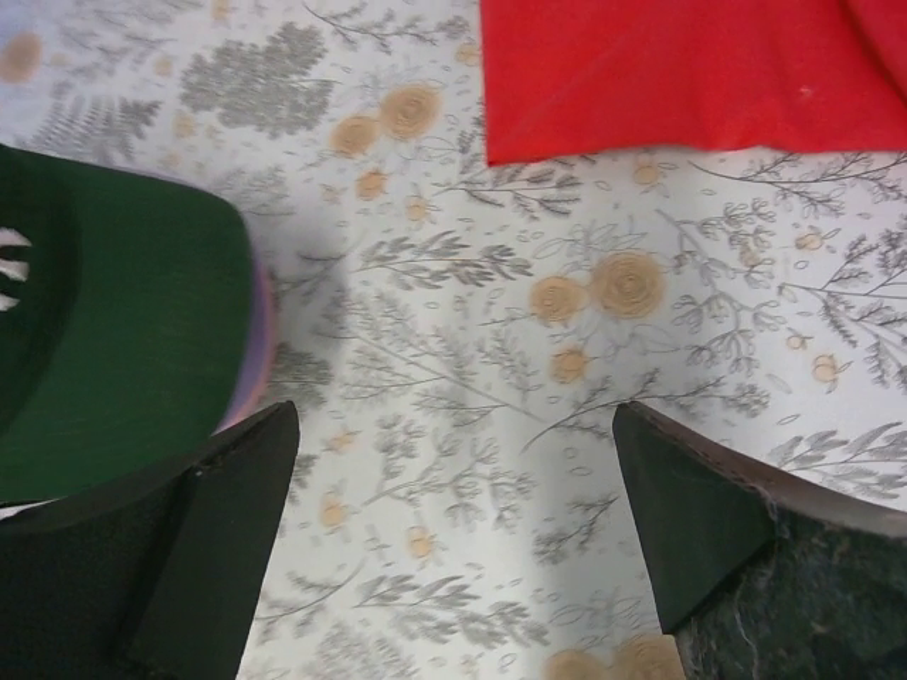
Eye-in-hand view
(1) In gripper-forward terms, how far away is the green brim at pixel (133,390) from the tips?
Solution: That'd be 0.052 m.
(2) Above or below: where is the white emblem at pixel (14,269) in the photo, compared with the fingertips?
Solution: In the photo, the white emblem at pixel (14,269) is above the fingertips.
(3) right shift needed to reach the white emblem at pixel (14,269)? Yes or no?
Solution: No
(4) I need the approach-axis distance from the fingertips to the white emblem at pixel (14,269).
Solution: Approx. 0.073 m.
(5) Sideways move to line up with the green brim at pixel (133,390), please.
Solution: From here, 0.135 m left.
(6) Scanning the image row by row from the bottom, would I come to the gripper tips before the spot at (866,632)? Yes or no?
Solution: No.
